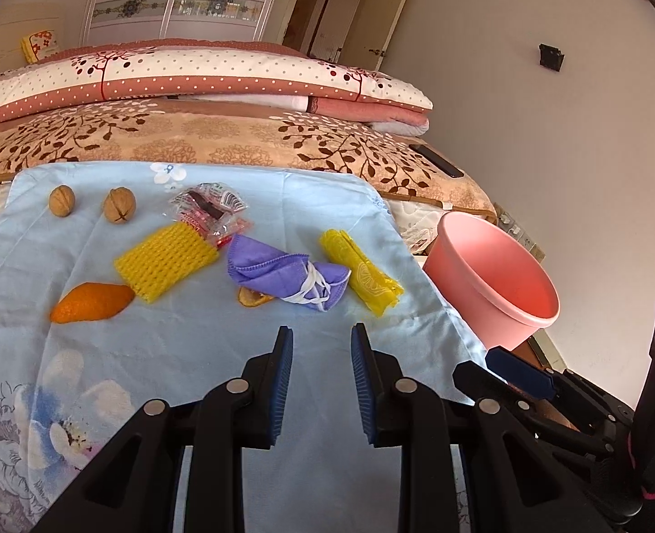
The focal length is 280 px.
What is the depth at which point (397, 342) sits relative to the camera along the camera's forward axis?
222 mm

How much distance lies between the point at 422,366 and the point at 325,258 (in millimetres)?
137

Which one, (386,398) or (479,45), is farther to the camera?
(479,45)

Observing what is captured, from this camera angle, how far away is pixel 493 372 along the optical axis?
162 mm

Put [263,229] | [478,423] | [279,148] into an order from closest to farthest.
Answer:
[478,423] < [263,229] < [279,148]

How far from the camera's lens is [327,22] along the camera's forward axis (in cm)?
245.3

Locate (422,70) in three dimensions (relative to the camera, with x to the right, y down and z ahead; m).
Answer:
(0.755, -1.533, 1.712)

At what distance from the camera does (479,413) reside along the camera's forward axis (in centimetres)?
6.3

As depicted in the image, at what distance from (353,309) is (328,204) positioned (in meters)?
0.158

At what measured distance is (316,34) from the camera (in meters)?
2.556

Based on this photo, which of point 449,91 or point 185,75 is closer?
point 185,75

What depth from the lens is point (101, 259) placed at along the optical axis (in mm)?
181

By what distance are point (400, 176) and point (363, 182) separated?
0.482 feet

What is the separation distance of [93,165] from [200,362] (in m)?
0.292

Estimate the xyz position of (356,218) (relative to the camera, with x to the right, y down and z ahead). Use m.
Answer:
(0.037, -0.060, 0.345)

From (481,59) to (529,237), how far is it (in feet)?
3.843

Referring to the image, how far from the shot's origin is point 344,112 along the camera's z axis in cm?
63.3

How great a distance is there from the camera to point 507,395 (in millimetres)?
110

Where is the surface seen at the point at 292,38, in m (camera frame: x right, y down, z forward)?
(-0.408, -2.752, 2.529)

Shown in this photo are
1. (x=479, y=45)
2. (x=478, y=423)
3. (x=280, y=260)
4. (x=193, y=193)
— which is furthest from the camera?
(x=479, y=45)

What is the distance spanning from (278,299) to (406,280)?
13.7 centimetres

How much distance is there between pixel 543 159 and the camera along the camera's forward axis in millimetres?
1025

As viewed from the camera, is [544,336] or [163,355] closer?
[163,355]
